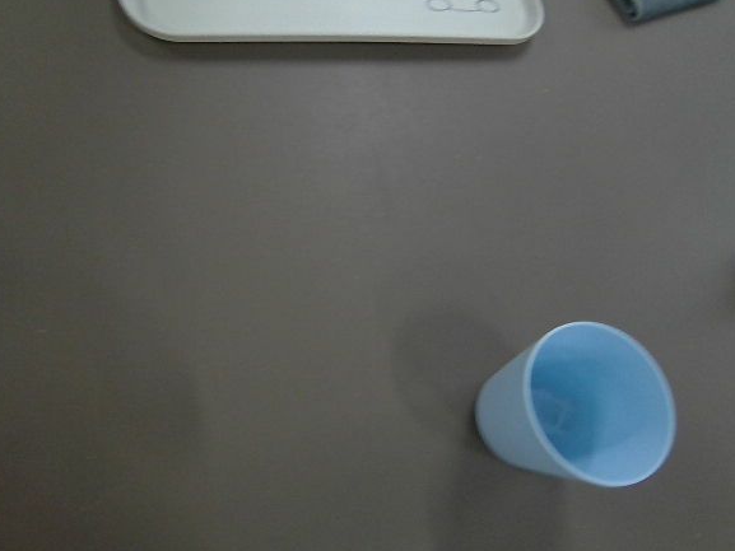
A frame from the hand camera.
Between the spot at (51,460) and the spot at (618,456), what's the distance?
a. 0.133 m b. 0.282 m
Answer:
b
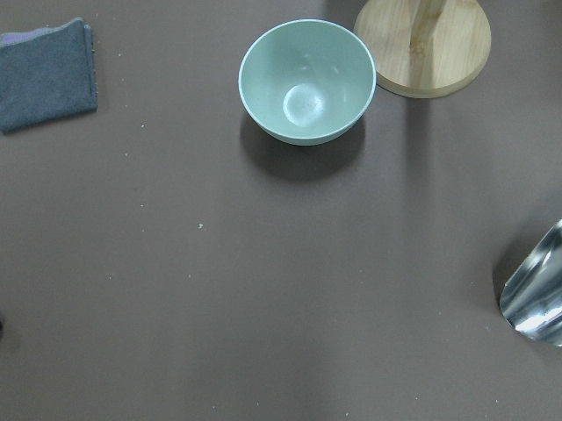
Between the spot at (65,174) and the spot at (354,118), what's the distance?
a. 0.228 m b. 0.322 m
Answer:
b
